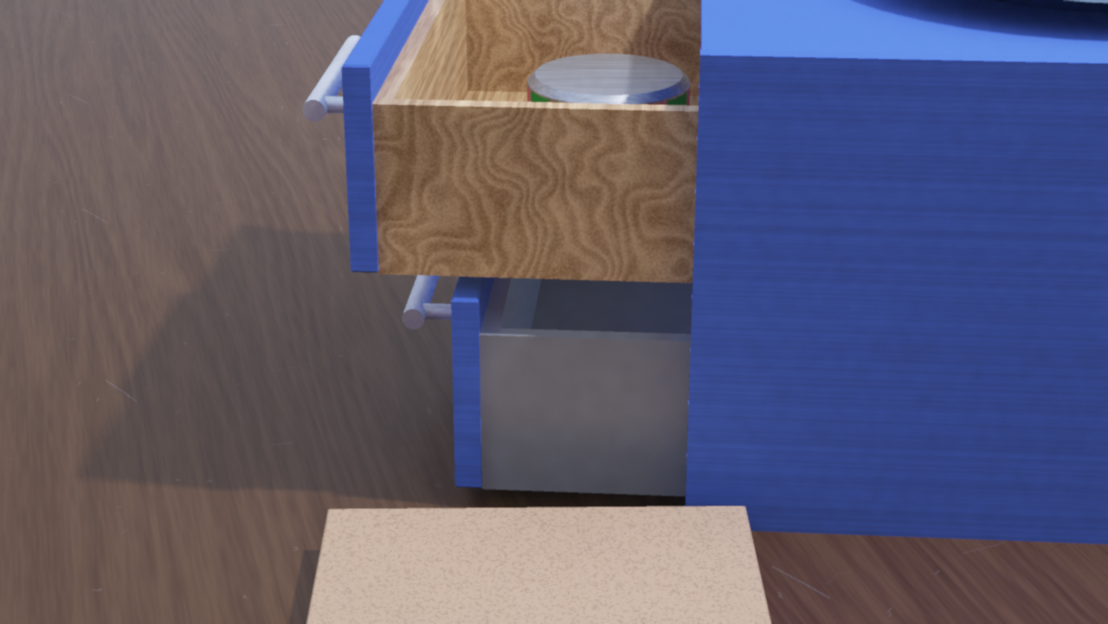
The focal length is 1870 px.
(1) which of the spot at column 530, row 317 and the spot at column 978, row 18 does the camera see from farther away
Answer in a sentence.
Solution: Of the spot at column 530, row 317 and the spot at column 978, row 18, the more remote from the camera is the spot at column 530, row 317.
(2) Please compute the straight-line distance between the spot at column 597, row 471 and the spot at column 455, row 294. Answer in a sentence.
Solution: A straight line from the spot at column 597, row 471 to the spot at column 455, row 294 would be 0.106 m long.
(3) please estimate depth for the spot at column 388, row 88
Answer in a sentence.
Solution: Measured from the camera, the spot at column 388, row 88 is 0.810 m away.
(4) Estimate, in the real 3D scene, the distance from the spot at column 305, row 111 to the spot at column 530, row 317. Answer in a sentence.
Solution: The direct distance between the spot at column 305, row 111 and the spot at column 530, row 317 works out to 0.193 m.
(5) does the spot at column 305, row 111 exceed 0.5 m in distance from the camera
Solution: yep
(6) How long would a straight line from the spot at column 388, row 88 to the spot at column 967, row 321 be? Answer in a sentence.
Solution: The distance separating the spot at column 388, row 88 and the spot at column 967, row 321 is roughly 0.268 m.
